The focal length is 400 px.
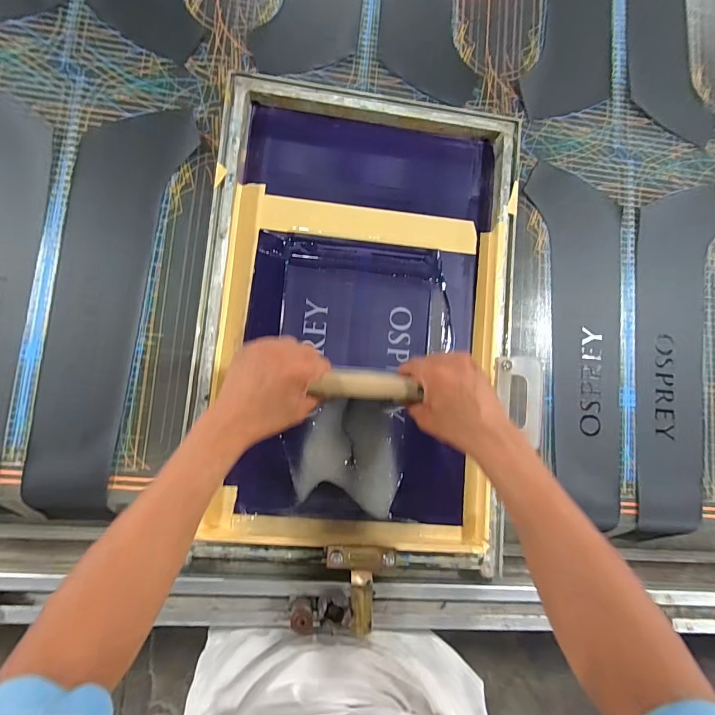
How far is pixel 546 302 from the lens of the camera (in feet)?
1.853

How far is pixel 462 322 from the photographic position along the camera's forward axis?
0.548 meters

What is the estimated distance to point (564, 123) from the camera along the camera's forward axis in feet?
1.967

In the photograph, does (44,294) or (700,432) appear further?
(700,432)

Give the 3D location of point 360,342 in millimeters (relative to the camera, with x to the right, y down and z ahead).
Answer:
(3, -21, 530)

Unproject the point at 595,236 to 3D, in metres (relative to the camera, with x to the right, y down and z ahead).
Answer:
(0.342, -0.174, 0.572)

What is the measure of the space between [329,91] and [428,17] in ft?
0.794

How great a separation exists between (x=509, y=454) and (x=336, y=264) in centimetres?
32.4

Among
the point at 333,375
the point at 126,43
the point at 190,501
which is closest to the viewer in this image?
the point at 190,501

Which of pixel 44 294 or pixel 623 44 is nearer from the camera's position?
pixel 44 294

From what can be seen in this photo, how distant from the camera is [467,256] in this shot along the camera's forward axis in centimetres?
55.9

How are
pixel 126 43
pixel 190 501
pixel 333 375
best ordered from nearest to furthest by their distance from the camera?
pixel 190 501, pixel 333 375, pixel 126 43

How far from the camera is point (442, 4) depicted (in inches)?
23.86

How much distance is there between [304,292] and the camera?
0.530 meters

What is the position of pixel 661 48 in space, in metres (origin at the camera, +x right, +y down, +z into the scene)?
(0.506, -0.514, 0.660)

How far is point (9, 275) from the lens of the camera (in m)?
0.490

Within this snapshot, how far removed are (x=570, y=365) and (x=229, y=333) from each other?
1.544ft

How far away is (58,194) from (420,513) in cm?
62.0

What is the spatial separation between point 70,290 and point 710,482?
0.912 m

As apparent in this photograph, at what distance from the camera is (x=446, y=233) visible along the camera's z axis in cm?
55.2

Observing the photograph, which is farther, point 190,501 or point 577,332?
point 577,332

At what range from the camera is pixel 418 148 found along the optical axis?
56.6 cm

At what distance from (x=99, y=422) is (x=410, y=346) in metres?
0.405
